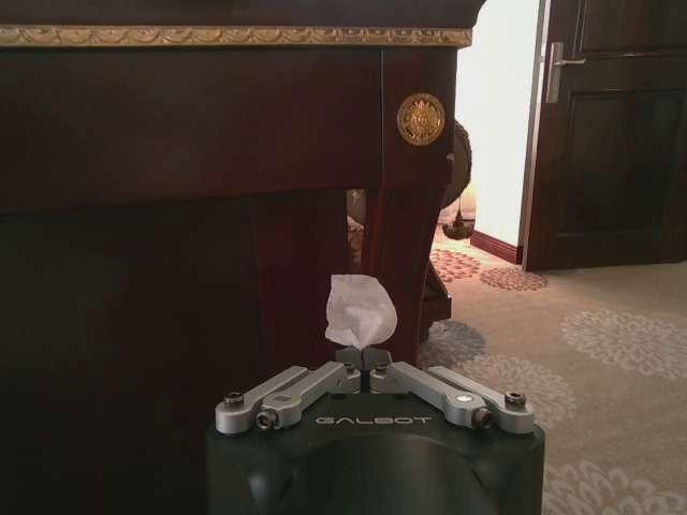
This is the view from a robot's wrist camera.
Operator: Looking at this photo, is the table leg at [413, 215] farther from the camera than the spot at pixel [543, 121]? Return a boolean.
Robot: False
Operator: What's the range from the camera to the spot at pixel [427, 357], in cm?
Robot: Approximately 129.2 centimetres
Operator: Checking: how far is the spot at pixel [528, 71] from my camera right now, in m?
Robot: Approximately 1.843 metres
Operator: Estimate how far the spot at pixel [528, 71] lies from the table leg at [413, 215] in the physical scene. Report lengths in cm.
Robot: Approximately 181.0 centimetres
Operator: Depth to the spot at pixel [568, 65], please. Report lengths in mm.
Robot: Approximately 1717 millimetres
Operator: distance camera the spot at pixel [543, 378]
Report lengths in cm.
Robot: Approximately 116.7 centimetres
